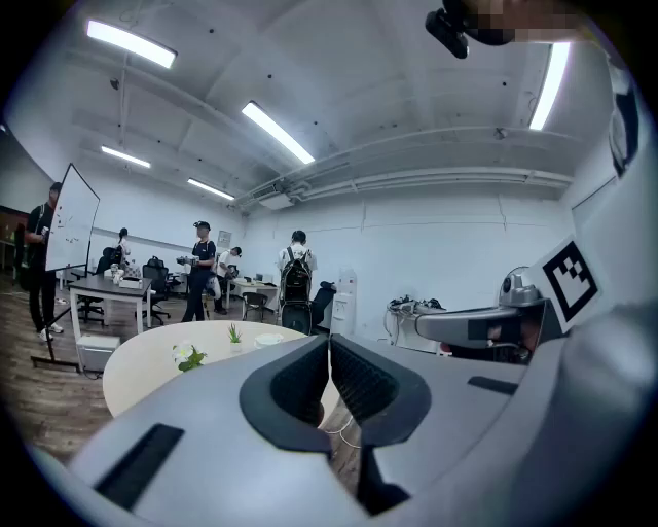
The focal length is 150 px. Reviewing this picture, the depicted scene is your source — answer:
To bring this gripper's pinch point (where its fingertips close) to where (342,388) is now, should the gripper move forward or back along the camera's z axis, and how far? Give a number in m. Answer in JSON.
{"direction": "back", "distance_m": 0.025}

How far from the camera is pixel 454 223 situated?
2.072 m

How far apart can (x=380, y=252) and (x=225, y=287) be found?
3693mm

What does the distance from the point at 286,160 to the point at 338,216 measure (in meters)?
1.620

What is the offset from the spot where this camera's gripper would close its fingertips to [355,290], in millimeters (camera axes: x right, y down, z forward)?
(487, 485, 2651)

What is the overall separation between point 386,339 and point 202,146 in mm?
5118

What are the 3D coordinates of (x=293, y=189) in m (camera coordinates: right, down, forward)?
(-0.796, -1.653, 3.357)

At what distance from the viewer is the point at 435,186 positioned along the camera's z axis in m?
2.296

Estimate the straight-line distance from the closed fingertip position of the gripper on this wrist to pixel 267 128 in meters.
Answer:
2.296

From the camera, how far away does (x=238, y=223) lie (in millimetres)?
4921

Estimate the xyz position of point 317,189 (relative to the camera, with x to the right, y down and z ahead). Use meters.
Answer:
(-0.225, -1.492, 3.064)

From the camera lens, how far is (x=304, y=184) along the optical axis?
318.9 cm

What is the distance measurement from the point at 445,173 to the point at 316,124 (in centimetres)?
215.4

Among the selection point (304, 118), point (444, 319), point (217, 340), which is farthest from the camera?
point (304, 118)

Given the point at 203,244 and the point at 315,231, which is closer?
the point at 203,244

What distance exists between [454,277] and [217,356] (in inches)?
111.65

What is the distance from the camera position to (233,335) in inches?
23.71

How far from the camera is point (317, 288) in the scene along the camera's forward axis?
3.231 metres

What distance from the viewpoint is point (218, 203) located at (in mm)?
4153

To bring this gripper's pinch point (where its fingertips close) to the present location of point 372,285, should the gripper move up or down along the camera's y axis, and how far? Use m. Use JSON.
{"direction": "down", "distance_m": 0.379}

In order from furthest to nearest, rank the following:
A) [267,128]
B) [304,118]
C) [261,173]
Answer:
[261,173] > [304,118] > [267,128]

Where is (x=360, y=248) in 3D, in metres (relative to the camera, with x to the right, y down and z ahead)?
(0.615, -0.241, 2.895)

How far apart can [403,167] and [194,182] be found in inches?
167.52

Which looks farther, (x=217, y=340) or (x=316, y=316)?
(x=316, y=316)

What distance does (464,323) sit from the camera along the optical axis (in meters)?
0.090

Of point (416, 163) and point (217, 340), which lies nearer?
point (217, 340)

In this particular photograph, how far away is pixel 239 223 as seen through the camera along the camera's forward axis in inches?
195.05
